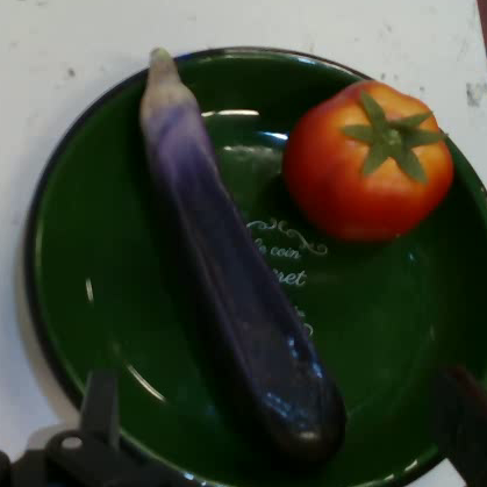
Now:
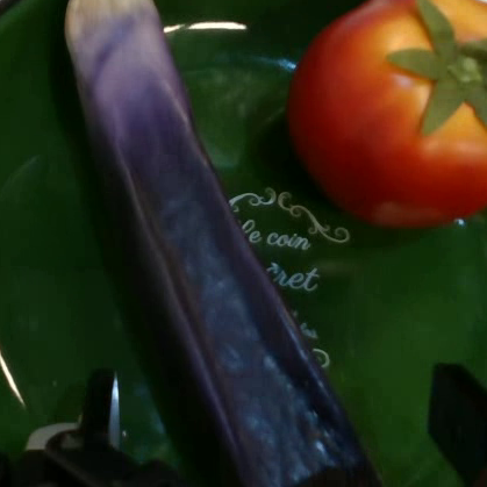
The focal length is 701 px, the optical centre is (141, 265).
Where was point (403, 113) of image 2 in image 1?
[351, 164]
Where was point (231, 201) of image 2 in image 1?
[247, 225]
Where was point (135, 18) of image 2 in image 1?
[184, 107]
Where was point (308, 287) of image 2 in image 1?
[299, 283]
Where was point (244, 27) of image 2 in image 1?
[256, 113]
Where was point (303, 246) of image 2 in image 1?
[295, 256]
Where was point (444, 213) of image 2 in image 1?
[383, 229]
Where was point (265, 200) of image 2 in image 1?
[269, 226]
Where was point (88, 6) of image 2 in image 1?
[155, 100]
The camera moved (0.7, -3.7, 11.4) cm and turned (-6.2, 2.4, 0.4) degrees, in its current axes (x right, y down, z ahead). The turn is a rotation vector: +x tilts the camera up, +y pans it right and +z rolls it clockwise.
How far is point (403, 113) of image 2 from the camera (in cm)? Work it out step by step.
Same point in image 1: (351, 164)
Lens distortion: small
Corrected for the turn = (351, 164) rotated by (6.2, -2.4, -0.4) degrees = (323, 85)
Parallax in x = 323 - 403 = -80 px
Pixels from centre = 323 - 141 = 182 px
Depth = (focal length · move right - pixels from centre · move ahead) / parallax = (701 · 0.7 - 182 · 11.4) / (-80) = (490.7 - 2074.8) / (-80) = -1584.1 / (-80) = 19.8 cm
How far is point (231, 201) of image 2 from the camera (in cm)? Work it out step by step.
Same point in image 1: (247, 225)
Lens distortion: small
Corrected for the turn = (247, 225) rotated by (6.2, -2.4, -0.4) degrees = (218, 148)
Parallax in y = 148 - 201 = -53 px
Pixels from centre = 148 - 265 = -117 px
Depth = (focal length · move down - pixels from centre · move ahead) / parallax = (701 · (-3.7) - (-117) · 11.4) / (-53) = (-2593.7 - (-1333.8)) / (-53) = -1259.9 / (-53) = 23.8 cm
